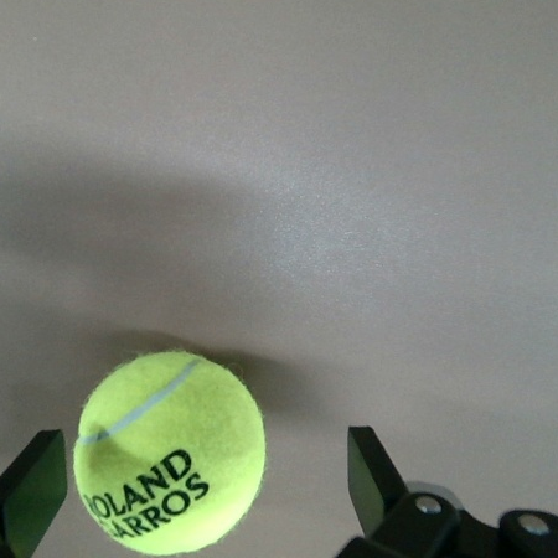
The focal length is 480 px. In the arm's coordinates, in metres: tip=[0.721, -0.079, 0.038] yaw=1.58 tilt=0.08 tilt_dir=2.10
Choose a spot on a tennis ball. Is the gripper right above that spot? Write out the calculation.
Tennis ball: at (170, 449)
Spot straight below the gripper: (206, 437)
Error right in the image ≈ -0.011 m
Error up in the image ≈ 0.006 m, after correcting for the viewing angle (in raw pixels, the point is below the landing spot)
Image right, in the arm's axes = (cos(yaw), sin(yaw)) = (cos(1.58), sin(1.58)) = (-0.009, 1.000)
Image up, in the arm's axes = (-sin(yaw), cos(yaw)) = (-1.000, -0.009)
Move = error right × image right + error up × image up = -0.011 × (-0.009, 1.000) + 0.006 × (-1.000, -0.009) = (-0.006, -0.011) m
Goal = tip + move = (0.721, -0.079) + (-0.006, -0.011) = (0.715, -0.090) m
Length of the move = √((-0.006)² + (-0.011)²) = 0.013 m
Lined up (within 0.02 m)? 0.013 < 0.02, so yes
